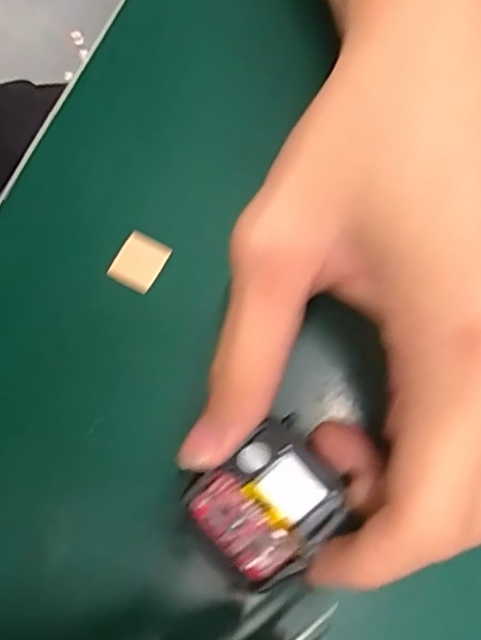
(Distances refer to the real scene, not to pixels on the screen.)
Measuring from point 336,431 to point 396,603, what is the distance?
17.0 centimetres

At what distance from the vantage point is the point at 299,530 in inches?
6.44

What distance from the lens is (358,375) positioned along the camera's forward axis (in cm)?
20.1

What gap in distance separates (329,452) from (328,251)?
61 millimetres

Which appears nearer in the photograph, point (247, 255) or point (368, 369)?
point (247, 255)

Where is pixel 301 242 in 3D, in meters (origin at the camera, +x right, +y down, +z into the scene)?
(0.015, -0.019, 0.142)

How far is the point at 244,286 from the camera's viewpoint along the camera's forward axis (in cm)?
15.2

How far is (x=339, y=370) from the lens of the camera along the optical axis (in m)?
0.204

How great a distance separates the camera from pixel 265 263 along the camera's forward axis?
0.483 feet

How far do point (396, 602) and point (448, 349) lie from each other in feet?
0.722

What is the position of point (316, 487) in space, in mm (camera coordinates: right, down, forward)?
(22, 48, 162)

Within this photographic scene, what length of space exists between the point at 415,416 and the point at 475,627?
0.211m

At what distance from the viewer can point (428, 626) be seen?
0.277 m

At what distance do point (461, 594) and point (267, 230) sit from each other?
23.2cm

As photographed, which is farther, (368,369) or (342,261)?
(368,369)

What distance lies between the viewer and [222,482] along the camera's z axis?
0.552 ft

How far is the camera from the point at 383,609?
0.285 meters

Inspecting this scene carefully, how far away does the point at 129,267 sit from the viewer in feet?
0.639

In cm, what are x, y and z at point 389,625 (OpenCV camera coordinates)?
(7.5, 15.3, 28.1)
